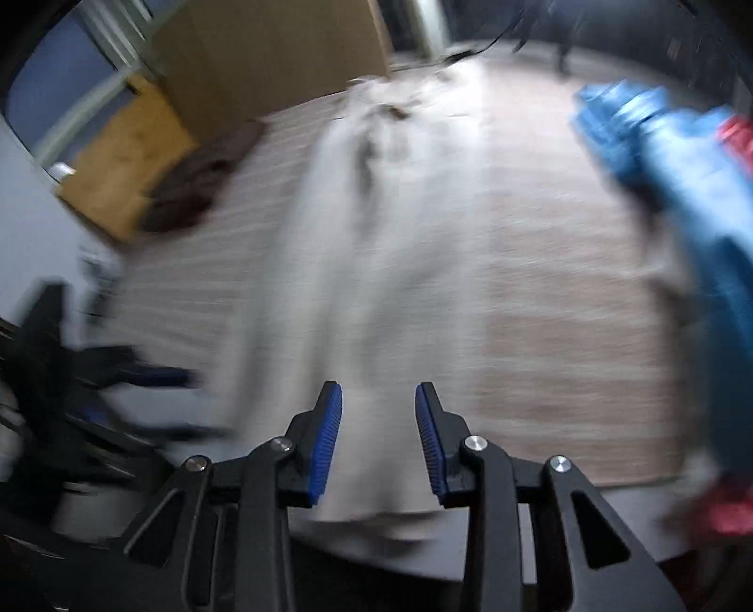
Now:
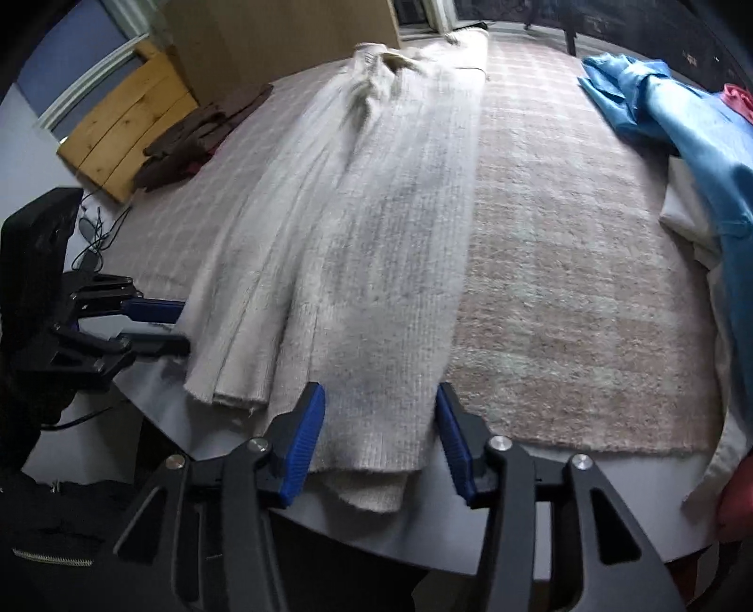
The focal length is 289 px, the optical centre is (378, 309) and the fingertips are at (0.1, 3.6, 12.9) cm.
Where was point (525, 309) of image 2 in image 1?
[521, 380]
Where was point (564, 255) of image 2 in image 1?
[555, 324]
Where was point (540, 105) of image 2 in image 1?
[533, 155]
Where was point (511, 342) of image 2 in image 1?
[511, 410]
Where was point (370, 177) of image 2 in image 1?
[381, 255]
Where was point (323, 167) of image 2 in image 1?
[337, 241]
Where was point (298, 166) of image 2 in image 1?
[313, 239]
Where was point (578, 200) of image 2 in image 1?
[569, 264]
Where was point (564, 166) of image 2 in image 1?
[557, 229]
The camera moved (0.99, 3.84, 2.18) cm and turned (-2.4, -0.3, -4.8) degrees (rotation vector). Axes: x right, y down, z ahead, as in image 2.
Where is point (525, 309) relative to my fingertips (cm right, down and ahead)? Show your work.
Match in image 1: (521, 380)
Lens distortion: too large to triangulate
Depth ≈ 11.2 cm
Right of the camera ≈ 6.2 cm
Down from the camera ≈ 0.0 cm
From the fingertips = (right, down, depth) − fingertips = (6.2, 0.0, 11.2) − (0.1, 3.6, 12.9) = (6.1, -3.6, -1.7) cm
Between the fingers? no
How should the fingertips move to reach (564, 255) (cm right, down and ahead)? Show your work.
Match in image 1: (555, 324)
Lens distortion: too large to triangulate
Depth ≈ 11.4 cm
Right of the camera ≈ 8.8 cm
Down from the camera ≈ -2.6 cm
From the fingertips = (right, down, depth) − fingertips = (8.8, -2.6, 11.4) − (0.1, 3.6, 12.9) = (8.7, -6.2, -1.5) cm
Between the fingers? no
